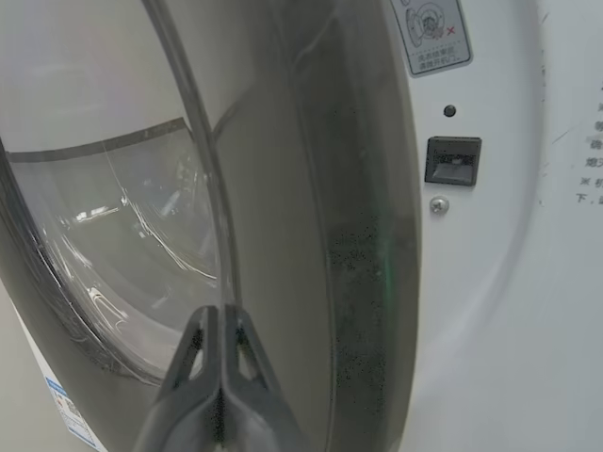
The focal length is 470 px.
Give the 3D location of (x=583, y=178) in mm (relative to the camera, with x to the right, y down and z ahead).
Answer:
(99, -17, 187)

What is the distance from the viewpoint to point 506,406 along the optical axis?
0.791ft

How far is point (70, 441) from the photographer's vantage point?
0.630 meters

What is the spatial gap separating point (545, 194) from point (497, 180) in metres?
0.020

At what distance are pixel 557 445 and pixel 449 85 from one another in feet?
0.569

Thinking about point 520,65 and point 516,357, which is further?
point 516,357

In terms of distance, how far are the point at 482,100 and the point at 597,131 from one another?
1.70 inches

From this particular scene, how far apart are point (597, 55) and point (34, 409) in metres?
0.820

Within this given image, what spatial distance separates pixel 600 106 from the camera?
0.576 ft

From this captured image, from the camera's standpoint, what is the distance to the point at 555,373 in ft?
0.729

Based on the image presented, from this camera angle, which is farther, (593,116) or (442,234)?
(442,234)

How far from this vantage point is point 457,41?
202 millimetres

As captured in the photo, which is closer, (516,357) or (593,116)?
(593,116)

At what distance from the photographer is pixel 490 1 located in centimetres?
19.0

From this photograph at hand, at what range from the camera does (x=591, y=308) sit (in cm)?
20.4

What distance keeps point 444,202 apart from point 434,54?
0.066 m

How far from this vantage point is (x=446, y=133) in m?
0.220

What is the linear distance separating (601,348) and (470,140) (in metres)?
0.099

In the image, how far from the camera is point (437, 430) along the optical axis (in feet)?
0.881

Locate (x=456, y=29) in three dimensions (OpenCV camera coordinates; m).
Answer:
(0.060, -0.078, 0.200)

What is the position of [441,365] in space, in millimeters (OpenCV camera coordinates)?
(72, 74, 261)
